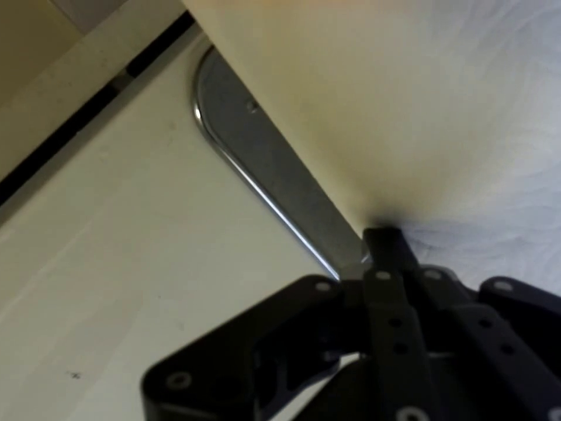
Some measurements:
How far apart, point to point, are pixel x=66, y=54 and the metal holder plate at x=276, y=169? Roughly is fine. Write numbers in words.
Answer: one hundred thirteen millimetres
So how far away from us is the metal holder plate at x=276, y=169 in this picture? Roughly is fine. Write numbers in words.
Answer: two hundred twenty-four millimetres
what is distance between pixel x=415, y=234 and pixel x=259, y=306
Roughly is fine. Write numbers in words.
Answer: seventy-nine millimetres
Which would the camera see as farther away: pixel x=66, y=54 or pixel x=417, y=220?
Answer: pixel x=66, y=54
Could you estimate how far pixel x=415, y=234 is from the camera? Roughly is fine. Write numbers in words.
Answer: one hundred sixty-three millimetres
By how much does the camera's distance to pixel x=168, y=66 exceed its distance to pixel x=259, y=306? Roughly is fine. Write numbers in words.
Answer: seventy-nine millimetres
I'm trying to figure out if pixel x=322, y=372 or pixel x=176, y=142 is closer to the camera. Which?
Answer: pixel x=322, y=372
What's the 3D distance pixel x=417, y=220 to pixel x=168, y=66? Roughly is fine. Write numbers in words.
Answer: one hundred twenty-four millimetres
